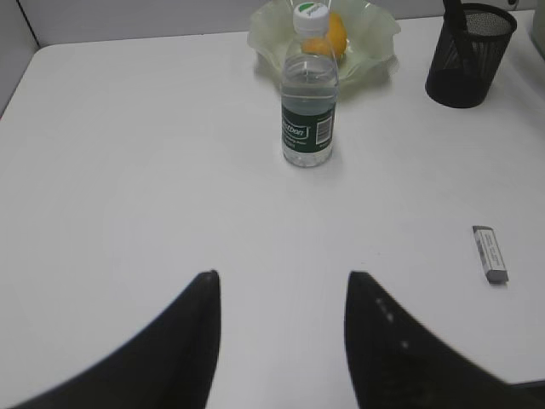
If the box drawn around the bottle at (309, 72) is expanded until it covers the eraser too, which vertical edge of the box stays where it was, the left or right one?

Left.

Because of the eraser, which side of the frame is the risky lane, right or left?

Right.

Suppose you tipped the photo onto its side so its top edge faced right. Which of the eraser or the bottle at (309, 72) would sit nearer the right edge?

The bottle.

